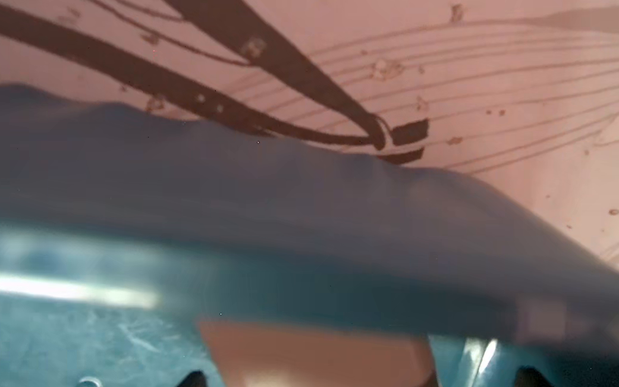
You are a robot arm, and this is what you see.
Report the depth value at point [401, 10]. 8.1 centimetres.
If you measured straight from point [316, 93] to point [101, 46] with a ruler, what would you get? 4.3 centimetres.
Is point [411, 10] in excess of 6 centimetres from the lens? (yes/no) Yes.
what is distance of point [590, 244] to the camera 10.4 centimetres.
